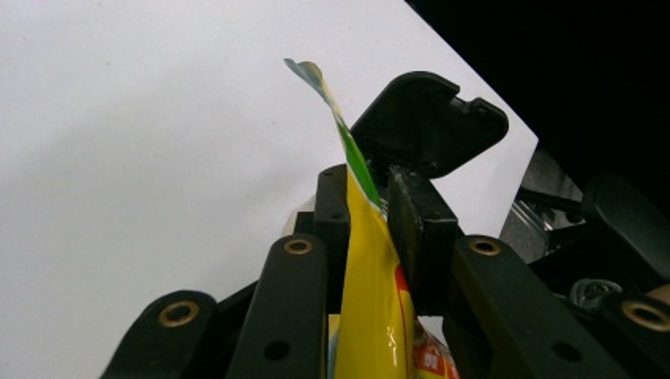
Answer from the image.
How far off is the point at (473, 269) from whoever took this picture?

The camera is 6.8 cm from the point at (473, 269).

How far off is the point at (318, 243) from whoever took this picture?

The camera is 7.7 cm from the point at (318, 243).

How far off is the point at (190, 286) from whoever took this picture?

The camera is 23.7 cm from the point at (190, 286).

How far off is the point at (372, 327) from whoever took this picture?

The camera is 7.3 cm from the point at (372, 327).

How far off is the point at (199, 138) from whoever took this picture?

The camera is 27.2 cm from the point at (199, 138).

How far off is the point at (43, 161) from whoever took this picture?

The camera is 22.3 cm from the point at (43, 161).

